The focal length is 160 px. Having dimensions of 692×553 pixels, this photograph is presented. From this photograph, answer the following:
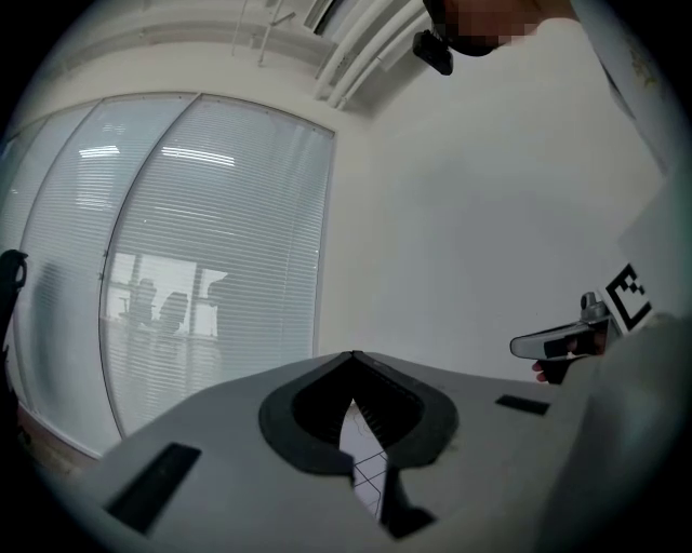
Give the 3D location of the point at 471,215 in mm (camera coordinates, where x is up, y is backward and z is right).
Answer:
(211, -479, 441)

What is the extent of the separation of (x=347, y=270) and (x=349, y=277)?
3.8 cm

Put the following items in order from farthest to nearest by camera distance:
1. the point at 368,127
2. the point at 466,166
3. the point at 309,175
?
1. the point at 368,127
2. the point at 309,175
3. the point at 466,166

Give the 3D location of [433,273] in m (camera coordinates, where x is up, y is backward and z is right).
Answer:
(0.003, -0.598, 0.335)

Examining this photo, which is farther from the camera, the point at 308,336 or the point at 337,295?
the point at 337,295

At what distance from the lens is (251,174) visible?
26.55 inches

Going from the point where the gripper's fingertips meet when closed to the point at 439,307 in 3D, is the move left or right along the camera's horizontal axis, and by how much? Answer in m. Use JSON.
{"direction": "right", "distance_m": 0.332}

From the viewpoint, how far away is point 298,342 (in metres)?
0.71

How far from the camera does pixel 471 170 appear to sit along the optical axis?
18.61 inches

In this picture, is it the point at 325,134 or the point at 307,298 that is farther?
the point at 325,134

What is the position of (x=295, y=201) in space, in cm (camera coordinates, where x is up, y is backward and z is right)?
(38.2, -78.7, -27.0)

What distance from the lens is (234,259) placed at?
61.2 cm

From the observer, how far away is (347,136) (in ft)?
3.41

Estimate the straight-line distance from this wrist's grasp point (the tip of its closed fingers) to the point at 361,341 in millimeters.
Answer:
842

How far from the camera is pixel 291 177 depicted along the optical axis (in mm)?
786

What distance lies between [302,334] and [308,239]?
18.38 inches

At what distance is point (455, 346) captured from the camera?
18.39 inches

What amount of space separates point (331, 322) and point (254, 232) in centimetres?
56.6

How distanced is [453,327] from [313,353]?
2.028 feet

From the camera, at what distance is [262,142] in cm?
71.1

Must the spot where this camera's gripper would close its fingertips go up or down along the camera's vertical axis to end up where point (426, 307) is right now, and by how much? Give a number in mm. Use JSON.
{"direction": "down", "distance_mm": 76}

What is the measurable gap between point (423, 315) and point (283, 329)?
59.9 cm

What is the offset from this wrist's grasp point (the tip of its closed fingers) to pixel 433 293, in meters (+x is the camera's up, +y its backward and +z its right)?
(-0.019, -0.477, 0.322)

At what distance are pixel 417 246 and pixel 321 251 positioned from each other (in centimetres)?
46.8

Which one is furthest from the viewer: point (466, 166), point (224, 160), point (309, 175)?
point (309, 175)

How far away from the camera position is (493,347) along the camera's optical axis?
1.182 feet

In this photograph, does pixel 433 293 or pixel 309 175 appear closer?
pixel 433 293
